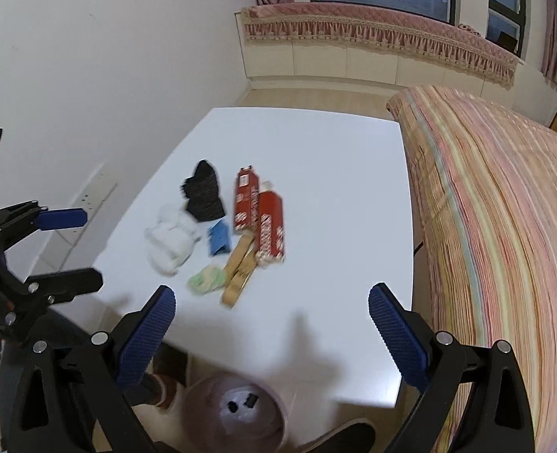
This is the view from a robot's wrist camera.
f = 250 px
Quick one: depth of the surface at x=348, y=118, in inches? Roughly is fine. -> 14 inches
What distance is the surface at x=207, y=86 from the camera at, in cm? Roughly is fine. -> 105 centimetres
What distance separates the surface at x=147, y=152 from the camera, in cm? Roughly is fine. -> 76 centimetres
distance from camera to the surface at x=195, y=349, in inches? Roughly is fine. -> 7 inches
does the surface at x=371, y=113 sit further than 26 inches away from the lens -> yes
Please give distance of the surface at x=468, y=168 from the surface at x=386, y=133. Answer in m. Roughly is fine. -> 0.27 metres
